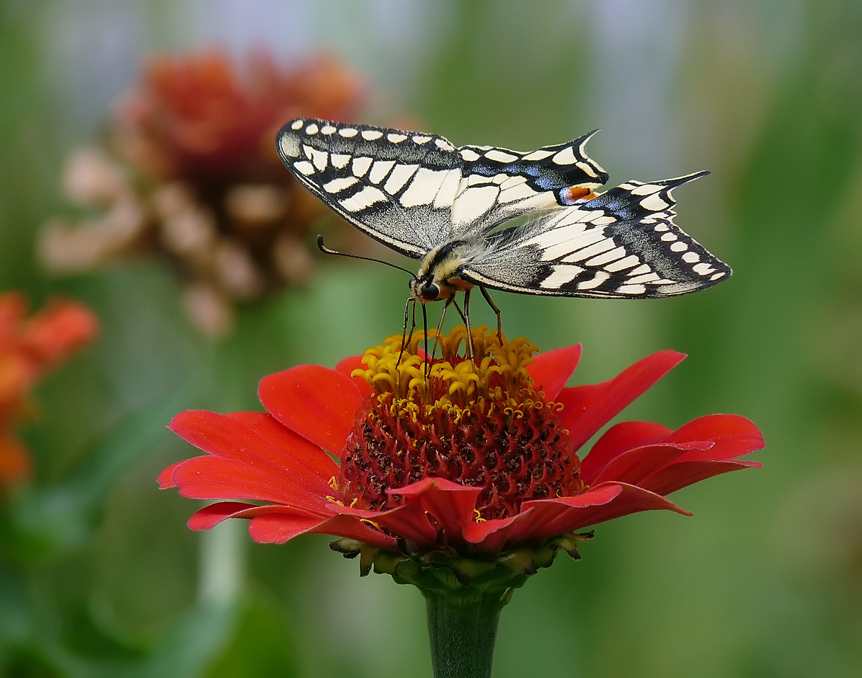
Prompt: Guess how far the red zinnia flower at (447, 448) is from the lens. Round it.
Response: 15cm.

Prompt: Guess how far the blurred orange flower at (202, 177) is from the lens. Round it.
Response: 24cm.

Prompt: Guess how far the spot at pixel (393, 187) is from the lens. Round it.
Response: 17cm.

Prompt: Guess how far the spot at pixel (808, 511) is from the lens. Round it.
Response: 28cm.

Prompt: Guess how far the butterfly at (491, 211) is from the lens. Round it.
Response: 17cm.

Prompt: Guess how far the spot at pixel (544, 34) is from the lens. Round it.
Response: 30cm.

